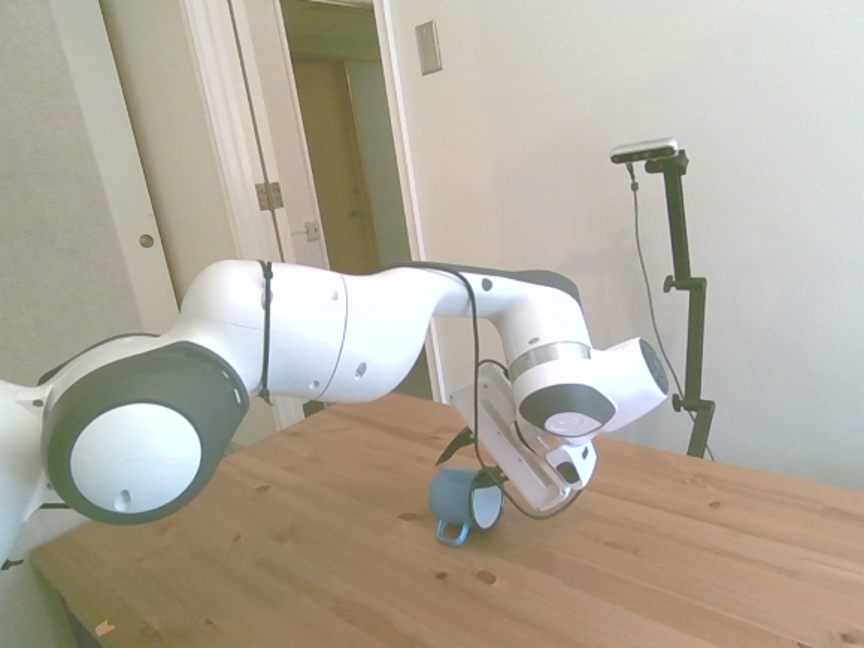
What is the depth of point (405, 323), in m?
0.479
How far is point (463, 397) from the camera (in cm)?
75.8
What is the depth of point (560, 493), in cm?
73.7
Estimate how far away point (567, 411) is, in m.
0.580
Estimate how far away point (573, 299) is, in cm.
64.9
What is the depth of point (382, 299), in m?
0.475
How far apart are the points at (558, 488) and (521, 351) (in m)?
0.226
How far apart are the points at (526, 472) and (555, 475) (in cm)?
4.6
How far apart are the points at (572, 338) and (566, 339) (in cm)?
0.8
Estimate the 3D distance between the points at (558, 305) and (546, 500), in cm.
27.7
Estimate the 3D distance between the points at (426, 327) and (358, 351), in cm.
7.3
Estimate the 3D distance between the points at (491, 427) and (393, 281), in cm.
31.6
